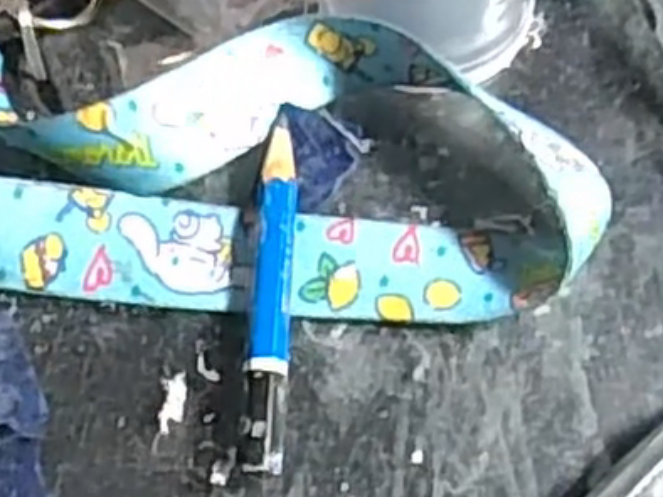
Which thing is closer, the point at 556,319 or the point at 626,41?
the point at 556,319

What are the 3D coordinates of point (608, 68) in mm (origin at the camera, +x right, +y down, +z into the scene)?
(58, -38, 233)

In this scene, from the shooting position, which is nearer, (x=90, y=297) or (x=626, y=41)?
(x=90, y=297)

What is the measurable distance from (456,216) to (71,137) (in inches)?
2.92

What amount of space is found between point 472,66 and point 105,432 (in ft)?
0.329

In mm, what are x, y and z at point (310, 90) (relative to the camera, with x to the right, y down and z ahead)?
(-4, -32, 221)

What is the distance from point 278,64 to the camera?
215 mm

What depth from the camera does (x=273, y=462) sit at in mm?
192

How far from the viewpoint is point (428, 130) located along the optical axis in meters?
0.226

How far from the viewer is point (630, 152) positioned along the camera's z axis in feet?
0.738

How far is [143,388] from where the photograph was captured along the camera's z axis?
203 mm

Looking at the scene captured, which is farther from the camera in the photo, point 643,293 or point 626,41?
point 626,41

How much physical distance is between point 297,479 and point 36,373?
0.050 m

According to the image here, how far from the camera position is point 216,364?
0.204 metres

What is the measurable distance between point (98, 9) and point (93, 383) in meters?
0.080

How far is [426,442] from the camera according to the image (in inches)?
7.94

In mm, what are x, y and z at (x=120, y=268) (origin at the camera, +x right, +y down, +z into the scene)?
(-40, 4, 209)

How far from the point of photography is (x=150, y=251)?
21.0 centimetres

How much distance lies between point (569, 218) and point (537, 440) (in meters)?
0.040

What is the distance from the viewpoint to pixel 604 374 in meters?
0.207

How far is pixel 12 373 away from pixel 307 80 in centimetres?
7.9
